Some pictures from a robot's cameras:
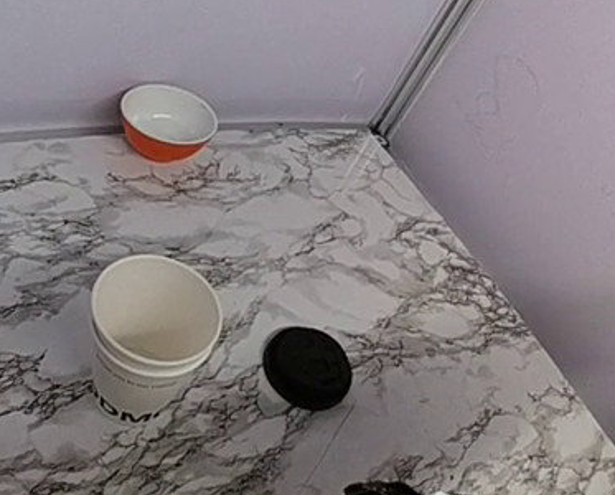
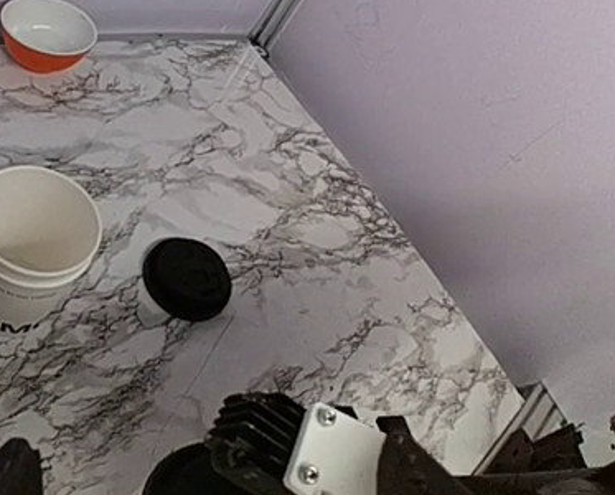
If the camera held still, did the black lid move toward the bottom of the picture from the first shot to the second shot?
no
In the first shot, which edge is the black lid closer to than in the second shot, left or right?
right
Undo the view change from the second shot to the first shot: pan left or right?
right
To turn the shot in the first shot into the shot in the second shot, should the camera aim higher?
no
